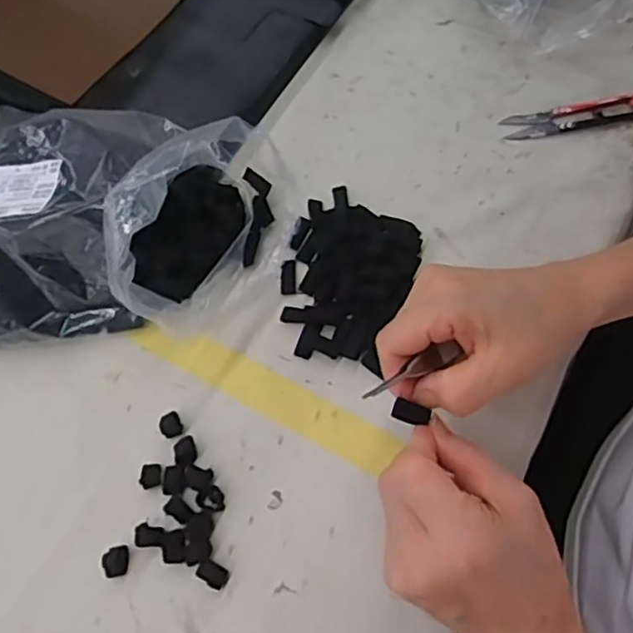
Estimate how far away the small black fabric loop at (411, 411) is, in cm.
30.0
